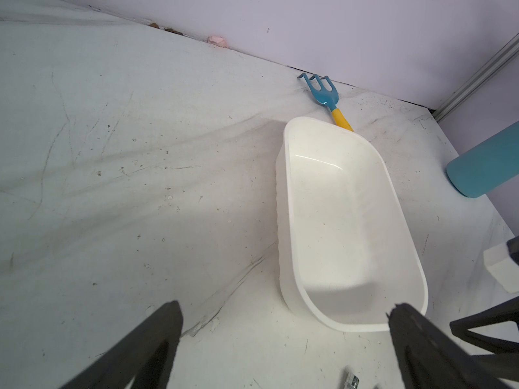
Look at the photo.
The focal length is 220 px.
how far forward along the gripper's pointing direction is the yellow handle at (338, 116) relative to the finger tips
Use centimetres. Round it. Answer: 39
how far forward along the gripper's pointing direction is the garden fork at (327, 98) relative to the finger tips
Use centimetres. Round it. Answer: 42
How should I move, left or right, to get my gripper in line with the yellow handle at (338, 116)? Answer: right
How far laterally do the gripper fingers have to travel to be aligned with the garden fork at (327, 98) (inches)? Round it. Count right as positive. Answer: +3
